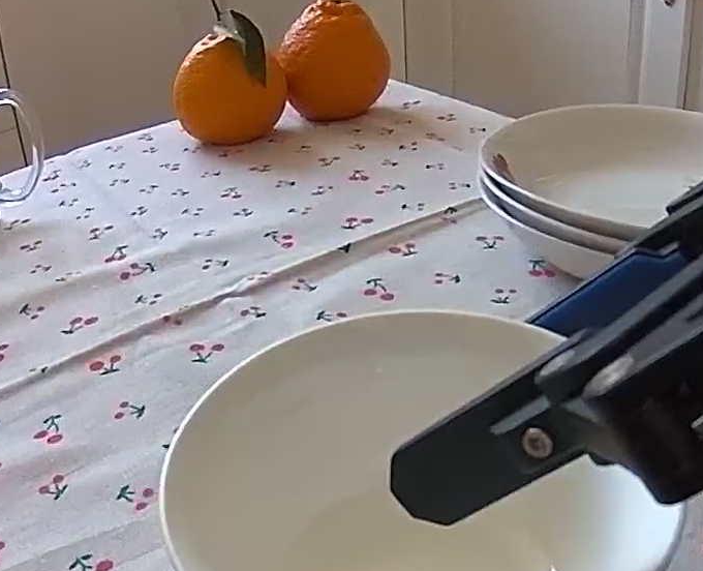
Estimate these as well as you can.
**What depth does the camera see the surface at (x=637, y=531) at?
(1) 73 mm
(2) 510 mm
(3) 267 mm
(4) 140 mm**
4

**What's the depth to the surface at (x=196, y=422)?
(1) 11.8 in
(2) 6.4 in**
2

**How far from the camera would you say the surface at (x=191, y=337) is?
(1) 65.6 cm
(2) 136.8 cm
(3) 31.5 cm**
3

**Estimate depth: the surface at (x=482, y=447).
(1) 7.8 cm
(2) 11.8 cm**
2

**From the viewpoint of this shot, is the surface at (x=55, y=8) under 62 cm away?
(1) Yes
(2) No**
2

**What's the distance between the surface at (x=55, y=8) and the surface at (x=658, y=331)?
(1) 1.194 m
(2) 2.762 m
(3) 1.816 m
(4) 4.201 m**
1

